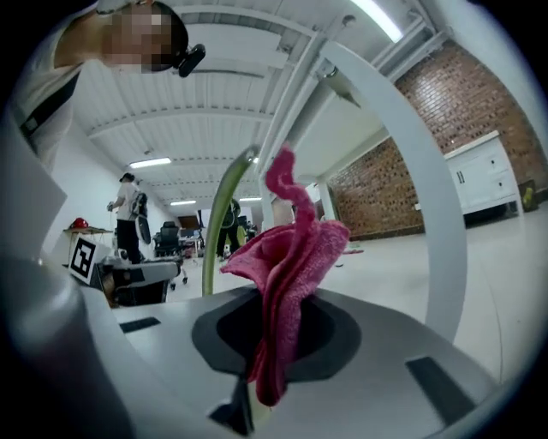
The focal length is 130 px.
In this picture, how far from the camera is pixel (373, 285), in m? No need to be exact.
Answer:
0.5
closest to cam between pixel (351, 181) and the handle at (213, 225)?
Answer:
handle at (213, 225)
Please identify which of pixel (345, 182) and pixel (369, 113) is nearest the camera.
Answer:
pixel (369, 113)
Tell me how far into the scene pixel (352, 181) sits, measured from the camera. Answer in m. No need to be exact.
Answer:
2.4
